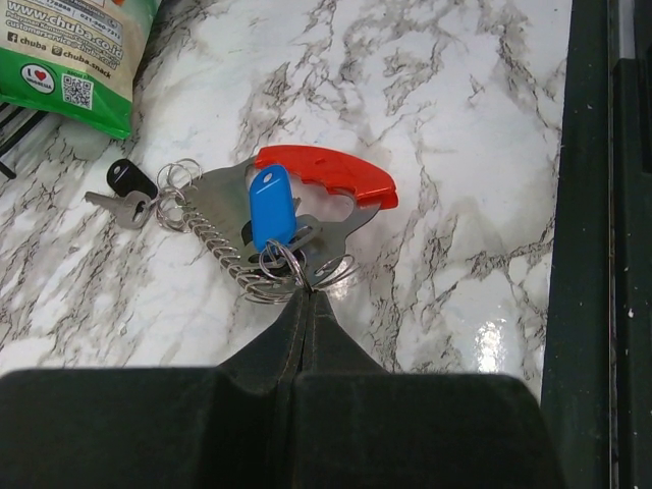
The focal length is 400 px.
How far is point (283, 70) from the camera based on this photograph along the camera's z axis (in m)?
0.31

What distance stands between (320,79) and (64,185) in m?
0.20

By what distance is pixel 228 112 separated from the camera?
0.967ft

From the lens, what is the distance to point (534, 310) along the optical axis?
20.7 centimetres

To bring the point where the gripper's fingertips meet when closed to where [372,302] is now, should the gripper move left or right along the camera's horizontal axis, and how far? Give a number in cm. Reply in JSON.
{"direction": "right", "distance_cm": 3.0}

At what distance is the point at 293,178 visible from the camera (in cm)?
25.7

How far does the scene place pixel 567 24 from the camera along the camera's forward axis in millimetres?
316

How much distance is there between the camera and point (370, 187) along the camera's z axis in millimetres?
191

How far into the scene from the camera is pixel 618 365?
19.4 cm

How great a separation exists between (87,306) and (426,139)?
234 mm

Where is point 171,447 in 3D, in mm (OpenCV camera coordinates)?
(-12, 15, 29)

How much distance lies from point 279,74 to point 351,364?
0.28 metres

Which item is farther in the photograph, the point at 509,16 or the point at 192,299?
the point at 509,16

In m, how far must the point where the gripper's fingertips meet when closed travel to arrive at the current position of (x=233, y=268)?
0.05

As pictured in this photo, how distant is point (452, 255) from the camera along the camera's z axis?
226 millimetres

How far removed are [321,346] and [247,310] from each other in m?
0.13

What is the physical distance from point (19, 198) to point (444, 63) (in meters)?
0.32

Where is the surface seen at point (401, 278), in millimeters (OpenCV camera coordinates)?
(40, 16, 221)

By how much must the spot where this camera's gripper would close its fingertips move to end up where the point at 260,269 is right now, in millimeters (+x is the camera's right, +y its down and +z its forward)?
(-23, -10, 21)

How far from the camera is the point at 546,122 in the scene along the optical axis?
268 mm

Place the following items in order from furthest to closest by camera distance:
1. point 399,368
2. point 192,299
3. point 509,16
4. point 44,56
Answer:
point 509,16
point 44,56
point 192,299
point 399,368

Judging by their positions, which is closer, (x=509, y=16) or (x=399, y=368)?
(x=399, y=368)

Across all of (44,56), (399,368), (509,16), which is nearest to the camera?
(399,368)

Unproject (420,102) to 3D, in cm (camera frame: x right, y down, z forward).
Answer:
(6.6, -10.6, 28.6)

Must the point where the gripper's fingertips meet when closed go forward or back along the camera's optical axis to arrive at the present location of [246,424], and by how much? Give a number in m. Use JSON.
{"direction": "back", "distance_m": 0.102}

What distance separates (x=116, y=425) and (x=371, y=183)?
173 millimetres
